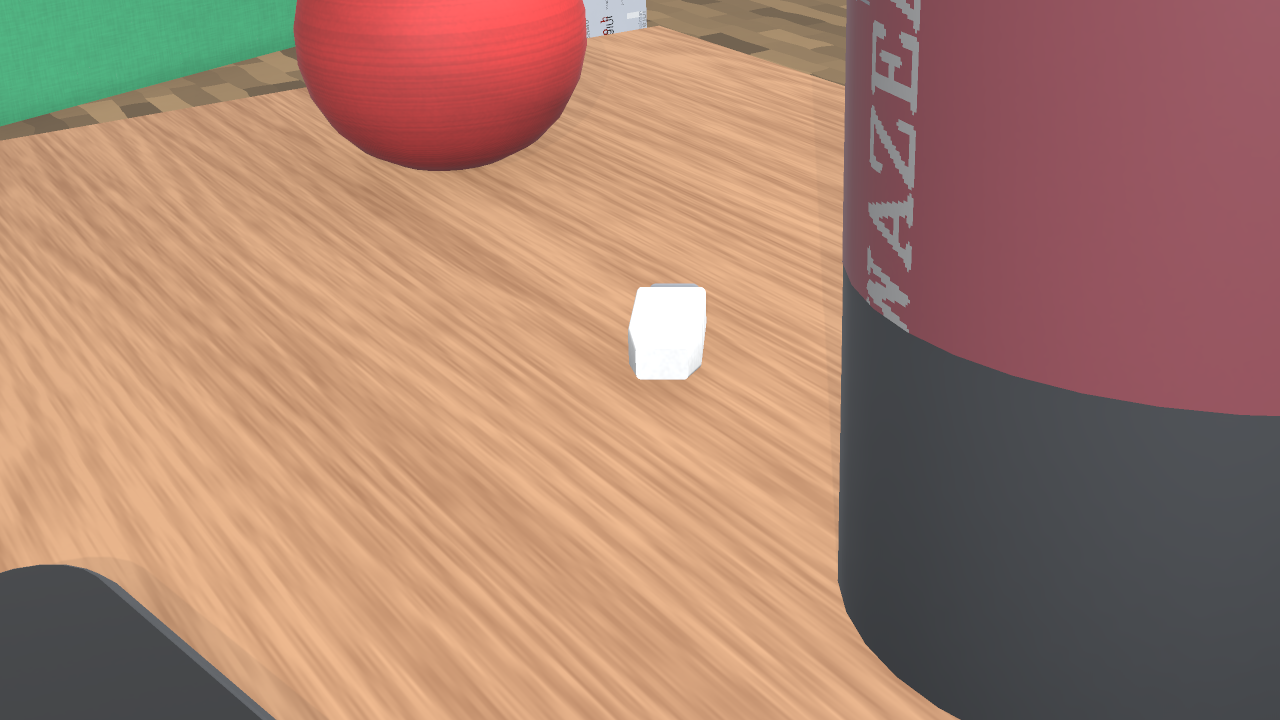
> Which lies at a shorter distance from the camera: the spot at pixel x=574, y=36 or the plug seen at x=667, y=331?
plug seen at x=667, y=331
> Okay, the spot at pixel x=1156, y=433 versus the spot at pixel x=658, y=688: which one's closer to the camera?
spot at pixel x=1156, y=433
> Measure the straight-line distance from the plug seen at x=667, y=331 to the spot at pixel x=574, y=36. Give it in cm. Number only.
10.5
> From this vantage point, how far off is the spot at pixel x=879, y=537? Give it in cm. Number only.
17.1
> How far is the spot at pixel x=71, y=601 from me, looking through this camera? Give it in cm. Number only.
17.8
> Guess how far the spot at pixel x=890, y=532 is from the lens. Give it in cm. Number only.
16.9
